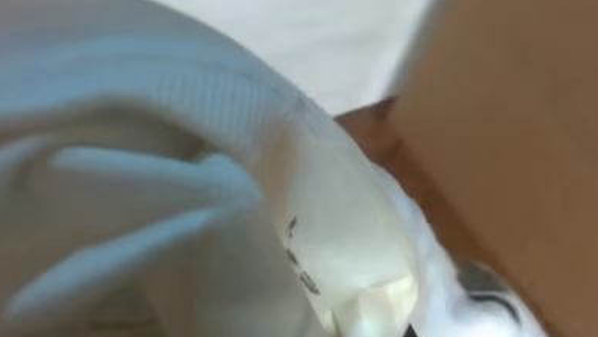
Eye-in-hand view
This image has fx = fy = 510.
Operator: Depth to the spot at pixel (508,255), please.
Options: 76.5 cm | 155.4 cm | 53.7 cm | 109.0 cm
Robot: 53.7 cm
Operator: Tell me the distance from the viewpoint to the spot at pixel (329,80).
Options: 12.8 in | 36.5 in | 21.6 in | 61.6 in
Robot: 21.6 in
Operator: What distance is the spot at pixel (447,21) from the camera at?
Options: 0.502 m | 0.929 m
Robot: 0.502 m
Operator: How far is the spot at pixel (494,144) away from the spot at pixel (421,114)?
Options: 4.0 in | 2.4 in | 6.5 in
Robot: 4.0 in
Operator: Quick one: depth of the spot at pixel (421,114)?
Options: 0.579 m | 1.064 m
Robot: 0.579 m
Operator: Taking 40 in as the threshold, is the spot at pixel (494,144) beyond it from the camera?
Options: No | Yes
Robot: No
